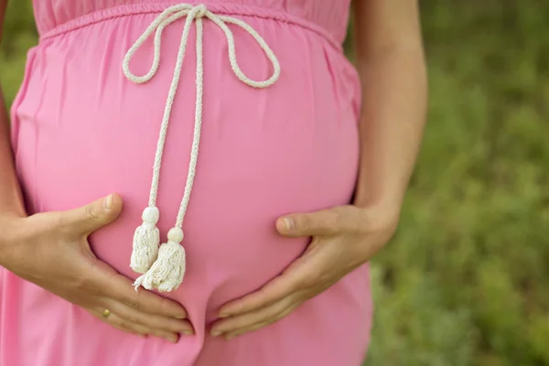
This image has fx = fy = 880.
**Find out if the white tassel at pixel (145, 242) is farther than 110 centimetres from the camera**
no

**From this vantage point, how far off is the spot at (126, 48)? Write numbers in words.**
eighty-four centimetres

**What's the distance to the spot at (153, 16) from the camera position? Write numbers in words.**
eighty-four centimetres

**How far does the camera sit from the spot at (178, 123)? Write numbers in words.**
eighty-one centimetres

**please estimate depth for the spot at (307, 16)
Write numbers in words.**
eighty-nine centimetres

